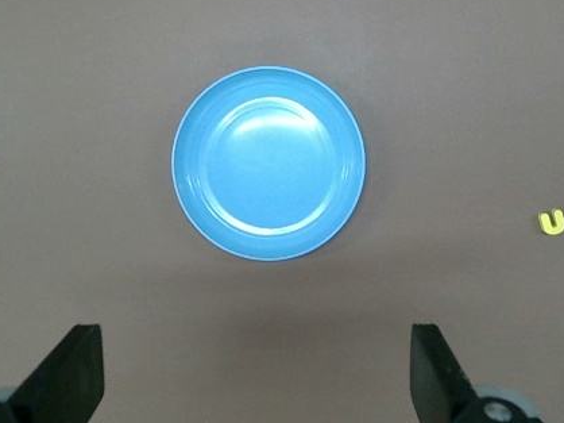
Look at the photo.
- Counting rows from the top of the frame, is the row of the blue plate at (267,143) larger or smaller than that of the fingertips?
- smaller
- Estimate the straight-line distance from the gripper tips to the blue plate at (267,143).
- 39.1cm
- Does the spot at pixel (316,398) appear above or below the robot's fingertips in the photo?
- below
